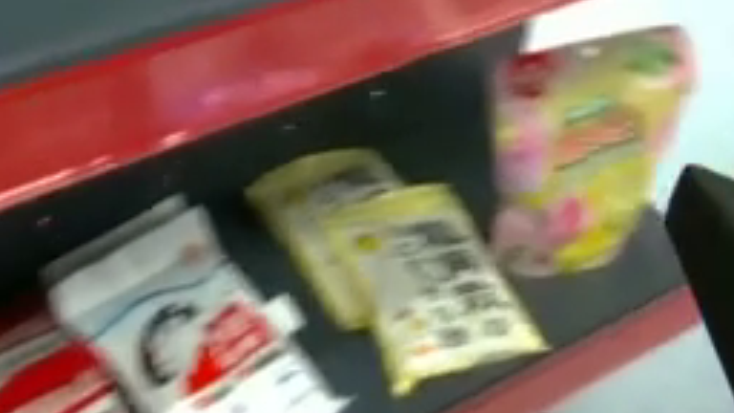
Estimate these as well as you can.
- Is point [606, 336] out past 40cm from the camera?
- Yep.
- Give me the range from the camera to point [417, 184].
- 87.7cm.
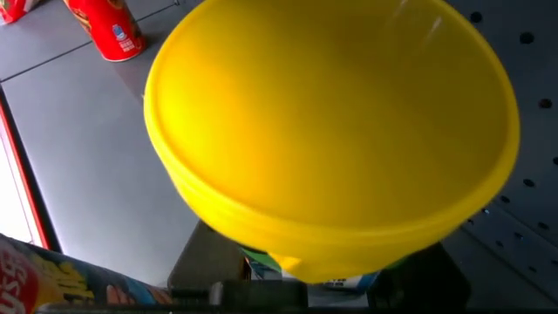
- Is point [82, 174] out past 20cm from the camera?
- Yep.
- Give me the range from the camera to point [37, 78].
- 40.0cm.
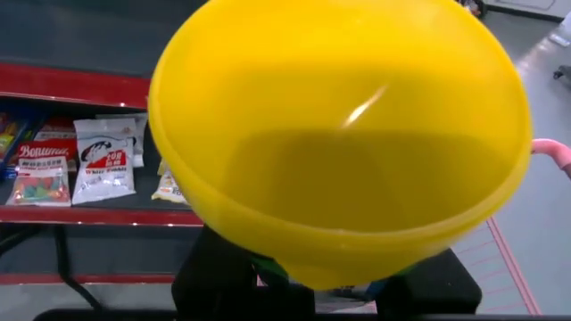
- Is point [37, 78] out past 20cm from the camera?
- Yep.
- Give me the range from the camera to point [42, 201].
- 65.6cm.
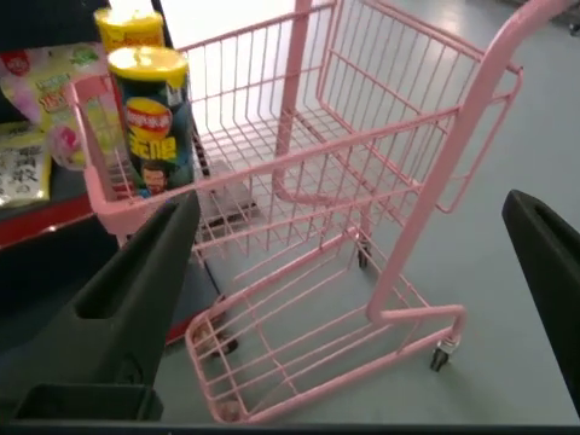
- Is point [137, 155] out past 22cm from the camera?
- Yep.
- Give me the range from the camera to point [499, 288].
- 108.1cm.
